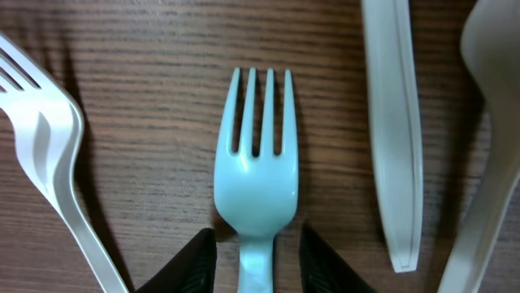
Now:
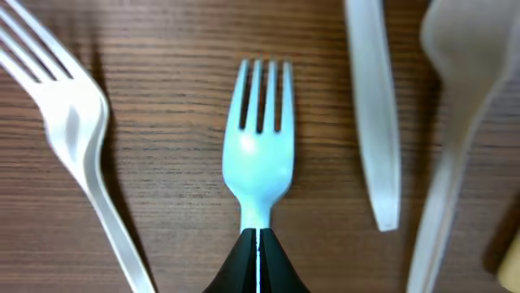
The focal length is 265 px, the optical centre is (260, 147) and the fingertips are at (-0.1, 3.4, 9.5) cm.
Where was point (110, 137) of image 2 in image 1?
[87, 152]
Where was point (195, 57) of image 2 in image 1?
[180, 65]
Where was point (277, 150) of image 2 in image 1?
[277, 176]
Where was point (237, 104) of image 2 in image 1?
[229, 122]
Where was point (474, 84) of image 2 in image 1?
out of view
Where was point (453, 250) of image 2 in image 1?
out of view
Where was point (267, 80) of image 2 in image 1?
[264, 95]
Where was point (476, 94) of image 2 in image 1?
out of view
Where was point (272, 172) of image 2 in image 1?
[272, 203]
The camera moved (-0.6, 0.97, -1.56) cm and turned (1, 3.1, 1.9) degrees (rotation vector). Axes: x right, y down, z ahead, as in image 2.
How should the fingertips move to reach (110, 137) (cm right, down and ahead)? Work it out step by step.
In image 1: (87, 152)
Lens distortion: small
With the camera's turn undone = (87, 152) rotated by (-1, -3.1, -1.9) degrees = (66, 163)
Parallax in x = 66 - 110 = -44 px
Pixels from centre = 66 - 260 = -194 px
Depth = (focal length × move right - pixels from centre × move ahead) / parallax = (265 × (-0.6) - (-194) × (-1.56)) / (-44) = (-159 - 302.64) / (-44) = -461.64 / (-44) = 10.5 cm
Right of the camera = (x - centre x) × depth / focal length = (110 - 260) × 10.5 / 265 = -5.9 cm
Down from the camera = (y - centre y) × depth / focal length = (137 - 147) × 10.5 / 265 = -0.4 cm
Offset = (right, down, depth) - fingertips = (-5.9, -0.4, 10.5) - (-0.1, 3.4, 9.5) = (-5.8, -3.8, 1.0) cm
Between the fingers? no
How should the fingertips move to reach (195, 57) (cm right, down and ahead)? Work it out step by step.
In image 1: (180, 65)
Lens distortion: small
With the camera's turn undone = (180, 65) rotated by (-1, -3.1, -1.9) degrees = (162, 72)
Parallax in x = 162 - 195 = -33 px
Pixels from centre = 162 - 260 = -98 px
Depth = (focal length × move right - pixels from centre × move ahead) / parallax = (265 × (-0.6) - (-98) × (-1.56)) / (-33) = (-159 - 152.88) / (-33) = -311.88 / (-33) = 9.5 cm
Right of the camera = (x - centre x) × depth / focal length = (195 - 260) × 9.5 / 265 = -2.3 cm
Down from the camera = (y - centre y) × depth / focal length = (57 - 147) × 9.5 / 265 = -3.2 cm
Offset = (right, down, depth) - fingertips = (-2.3, -3.2, 9.5) - (-0.1, 3.4, 9.5) = (-2.2, -6.6, 0.0) cm
Between the fingers? no
